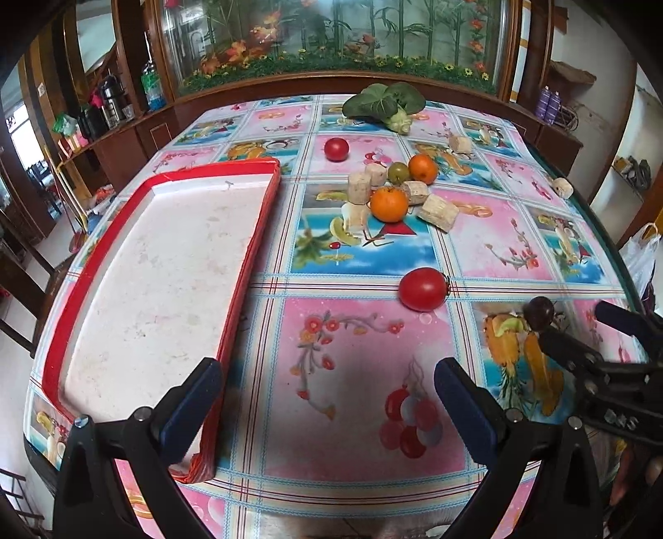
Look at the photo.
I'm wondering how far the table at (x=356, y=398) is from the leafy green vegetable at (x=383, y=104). 40.9 centimetres
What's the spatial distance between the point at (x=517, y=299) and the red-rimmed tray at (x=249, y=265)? 21.9 centimetres
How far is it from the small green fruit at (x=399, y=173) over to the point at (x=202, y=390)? 25.9 centimetres
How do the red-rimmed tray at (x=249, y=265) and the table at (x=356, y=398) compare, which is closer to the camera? the table
